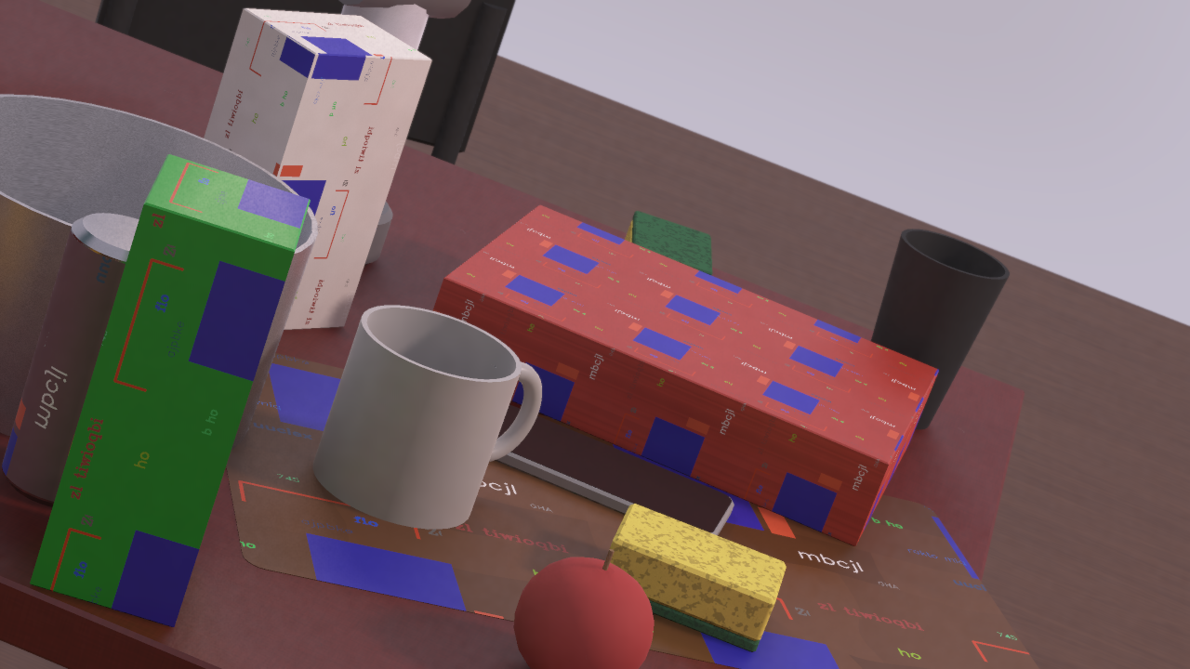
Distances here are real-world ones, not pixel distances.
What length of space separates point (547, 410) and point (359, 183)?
170 mm

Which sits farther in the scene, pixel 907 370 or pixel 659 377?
pixel 907 370

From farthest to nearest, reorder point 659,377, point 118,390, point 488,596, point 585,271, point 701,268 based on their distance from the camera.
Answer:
point 701,268 → point 585,271 → point 659,377 → point 488,596 → point 118,390

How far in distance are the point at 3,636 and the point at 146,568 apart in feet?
0.24

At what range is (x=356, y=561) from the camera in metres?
1.40

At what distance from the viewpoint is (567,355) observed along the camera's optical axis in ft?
5.42

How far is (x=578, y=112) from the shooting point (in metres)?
6.00

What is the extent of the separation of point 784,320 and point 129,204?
17.52 inches

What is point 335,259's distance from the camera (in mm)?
1655

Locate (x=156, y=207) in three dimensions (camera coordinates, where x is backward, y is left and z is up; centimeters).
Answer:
(-121.0, 18.5, 5.4)

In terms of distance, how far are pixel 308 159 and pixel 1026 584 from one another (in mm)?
2917

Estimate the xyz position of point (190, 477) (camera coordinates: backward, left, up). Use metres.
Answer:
(-1.252, 0.177, -0.062)

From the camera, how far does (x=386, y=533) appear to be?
144.3cm

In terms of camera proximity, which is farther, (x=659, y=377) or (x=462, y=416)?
(x=659, y=377)

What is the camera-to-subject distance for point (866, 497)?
162.8cm

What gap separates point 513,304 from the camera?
5.433 ft

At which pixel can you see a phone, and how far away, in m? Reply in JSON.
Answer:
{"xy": [613, 476], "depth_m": 1.592}

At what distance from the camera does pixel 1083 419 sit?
5213 millimetres
